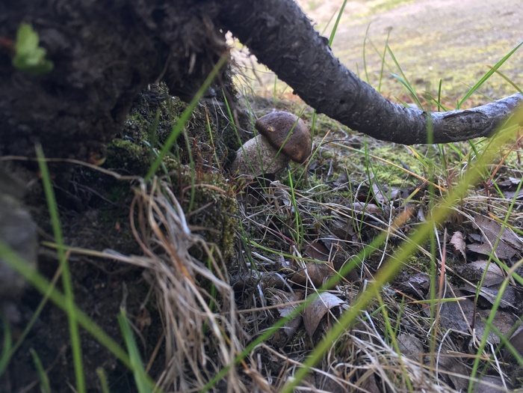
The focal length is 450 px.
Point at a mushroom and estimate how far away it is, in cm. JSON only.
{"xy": [273, 144], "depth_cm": 47.2}
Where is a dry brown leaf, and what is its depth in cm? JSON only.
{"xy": [477, 323], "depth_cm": 34.4}
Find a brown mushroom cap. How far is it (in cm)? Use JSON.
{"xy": [282, 131], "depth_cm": 46.4}
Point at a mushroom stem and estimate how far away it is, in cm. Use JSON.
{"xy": [258, 158], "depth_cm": 47.1}
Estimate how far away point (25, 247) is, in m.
0.22
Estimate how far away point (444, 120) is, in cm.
36.2
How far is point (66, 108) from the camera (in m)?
0.25
